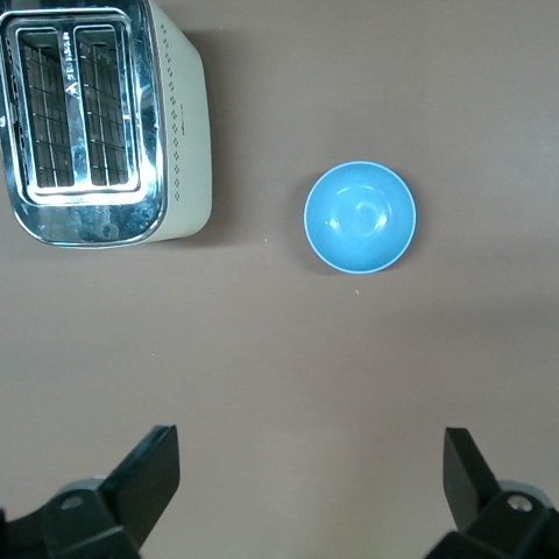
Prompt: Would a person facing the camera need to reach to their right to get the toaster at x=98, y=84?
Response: yes

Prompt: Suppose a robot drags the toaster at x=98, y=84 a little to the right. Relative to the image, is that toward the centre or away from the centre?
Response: toward the centre

